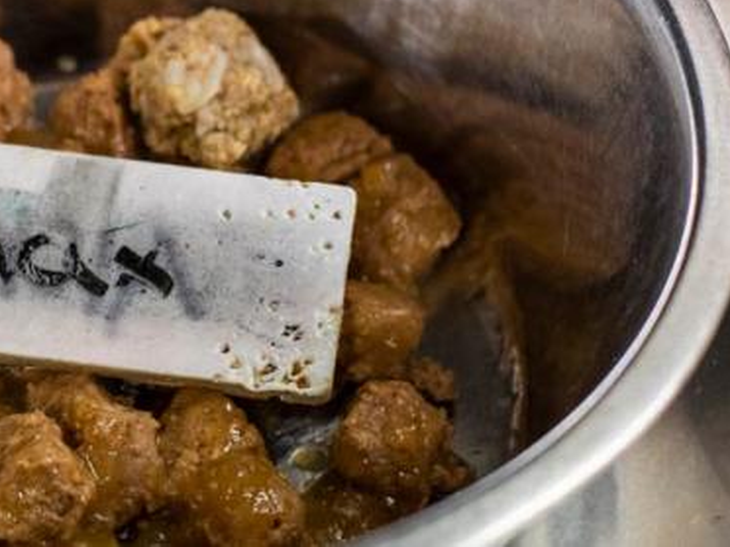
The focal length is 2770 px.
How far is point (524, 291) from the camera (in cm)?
36.9
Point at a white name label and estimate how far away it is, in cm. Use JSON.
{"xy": [55, 261], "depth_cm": 35.2}
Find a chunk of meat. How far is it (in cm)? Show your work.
Position in the image: (207, 89)
Edge pixels: (128, 36), (277, 136)
Size in the image = sqrt((277 - 128)**2 + (136 - 36)**2) = 179 px
Real size ~ 2.4 cm
Distance = focal length * real size / size in the image = 2770 * 2.4 / 179 = 37.1 cm
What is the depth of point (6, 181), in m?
0.359
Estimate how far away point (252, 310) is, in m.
0.348
